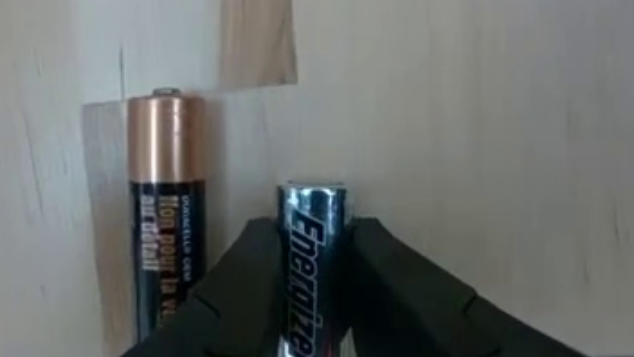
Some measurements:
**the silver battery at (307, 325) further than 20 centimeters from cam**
Nope.

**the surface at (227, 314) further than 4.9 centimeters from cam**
Yep.

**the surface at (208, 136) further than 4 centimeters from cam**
Yep.

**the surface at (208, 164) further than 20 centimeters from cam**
Nope.

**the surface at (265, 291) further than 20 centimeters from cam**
Nope.

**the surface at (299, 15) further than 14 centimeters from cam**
Nope.

